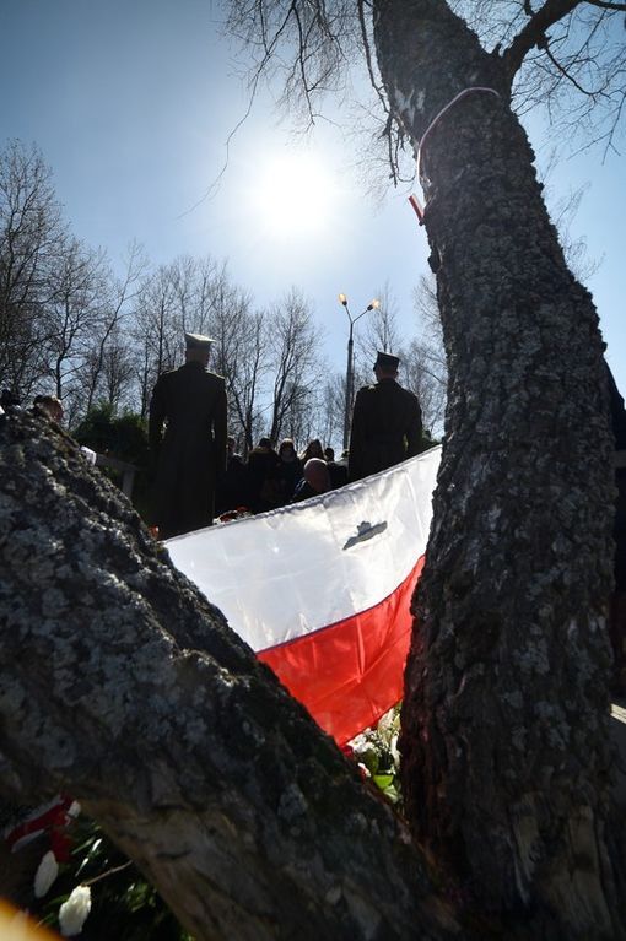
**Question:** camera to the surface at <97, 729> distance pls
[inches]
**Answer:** 53.8 in

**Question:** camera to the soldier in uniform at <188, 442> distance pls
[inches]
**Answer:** 182.3 in

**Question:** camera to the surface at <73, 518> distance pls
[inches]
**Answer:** 57.7 in

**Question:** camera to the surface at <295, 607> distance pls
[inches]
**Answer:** 104.1 in

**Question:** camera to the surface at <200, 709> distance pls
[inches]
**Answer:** 55.2 in

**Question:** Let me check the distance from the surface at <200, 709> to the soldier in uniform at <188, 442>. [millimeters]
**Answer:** 3369 mm

